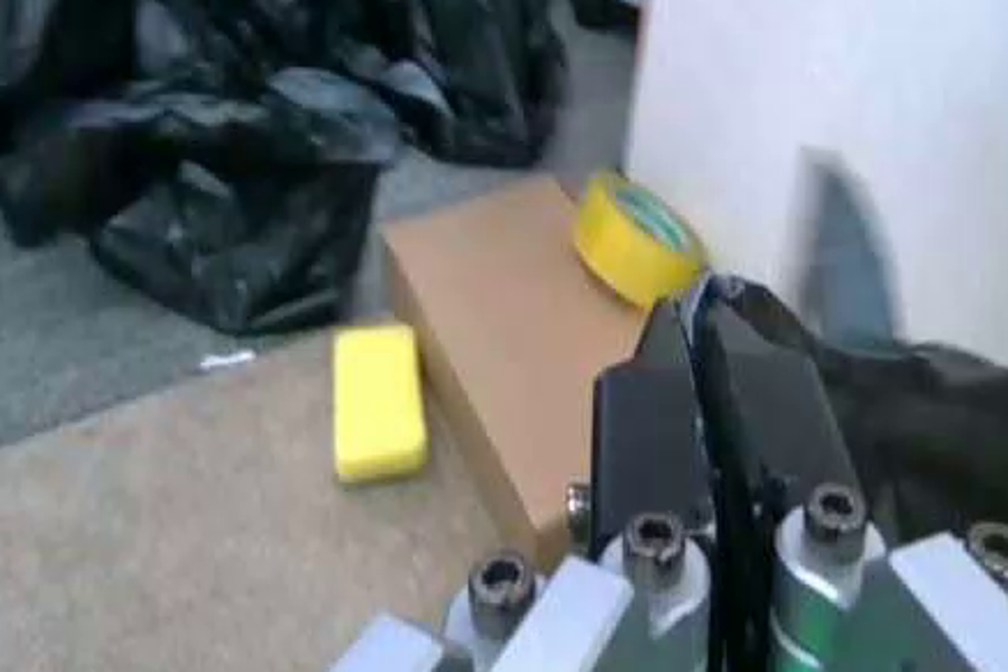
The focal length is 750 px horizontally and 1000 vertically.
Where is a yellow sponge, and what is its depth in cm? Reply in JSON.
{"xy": [381, 402], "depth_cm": 56.4}
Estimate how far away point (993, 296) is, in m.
0.488
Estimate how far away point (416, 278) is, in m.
0.632
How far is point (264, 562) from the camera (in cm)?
50.2
